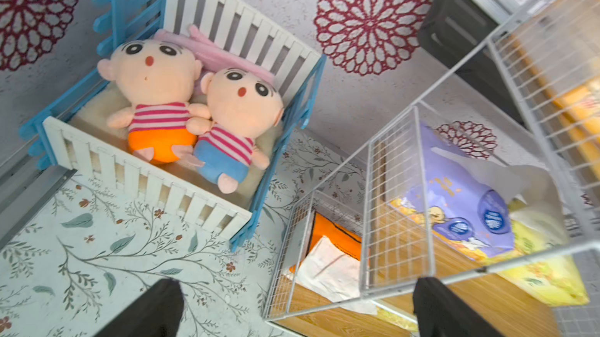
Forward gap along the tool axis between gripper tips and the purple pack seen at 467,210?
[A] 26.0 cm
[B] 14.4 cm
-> [B] 14.4 cm
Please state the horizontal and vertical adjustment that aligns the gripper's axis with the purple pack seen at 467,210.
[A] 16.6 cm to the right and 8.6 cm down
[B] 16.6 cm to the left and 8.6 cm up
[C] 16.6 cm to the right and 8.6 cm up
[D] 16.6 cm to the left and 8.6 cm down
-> [A] 16.6 cm to the right and 8.6 cm down
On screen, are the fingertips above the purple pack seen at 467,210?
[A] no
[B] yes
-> [A] no
